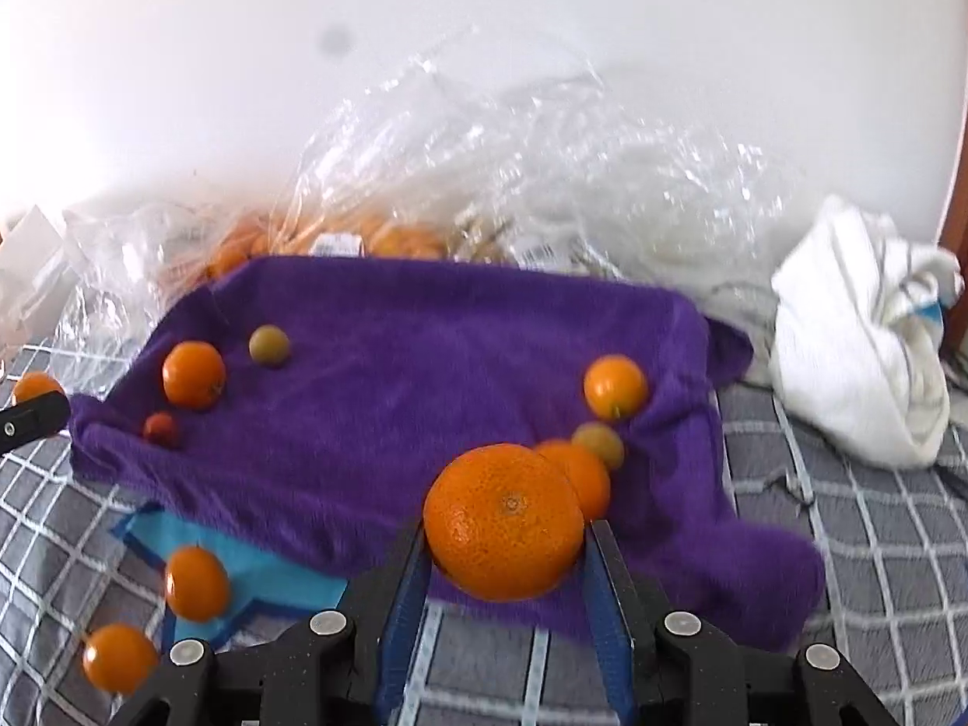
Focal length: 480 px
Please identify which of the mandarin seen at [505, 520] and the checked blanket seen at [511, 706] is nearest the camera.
mandarin
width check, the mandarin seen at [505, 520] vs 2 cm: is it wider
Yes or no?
yes
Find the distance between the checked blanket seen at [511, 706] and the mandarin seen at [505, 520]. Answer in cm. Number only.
9.2
